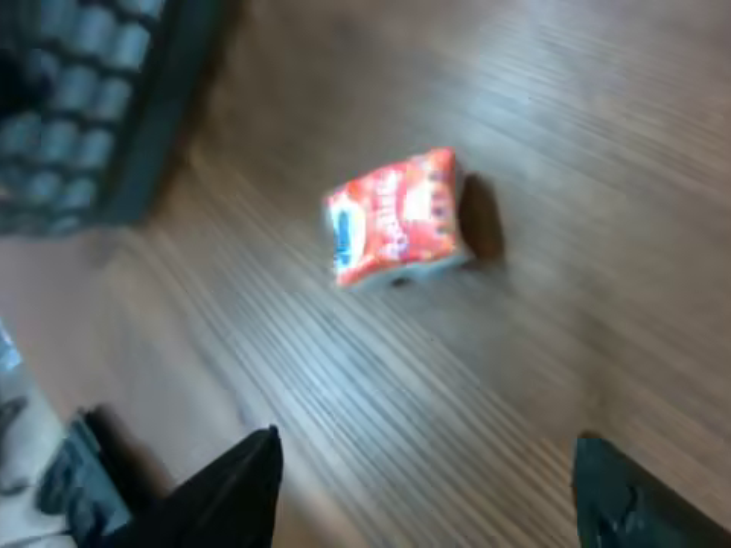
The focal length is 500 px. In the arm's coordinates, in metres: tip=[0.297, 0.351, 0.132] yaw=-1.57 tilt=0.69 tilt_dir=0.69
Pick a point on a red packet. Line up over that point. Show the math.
Red packet: pixel (392, 210)
Where the gripper would land: (575, 375)
Offset right in the picture ~ -0.071 m
Offset up in the picture ~ 0.073 m
Picture right, in the arm's axes = (cos(yaw), sin(yaw)) = (cos(-1.57), sin(-1.57)) = (0.001, -1.000)
Picture up, in the arm's axes = (-sin(yaw), cos(yaw)) = (1.000, 0.001)
Move = offset right * picture right + offset up * picture up = -0.071 * (0.001, -1.000) + 0.073 * (1.000, 0.001) = (0.073, 0.071) m
New position = tip + move = (0.297, 0.351) + (0.073, 0.071) = (0.370, 0.422) m
Distance to move = sqrt(0.073**2 + 0.071**2) = 0.102 m
Lined up before moving (within 0.02 m)? 0.102 >= 0.02, so no
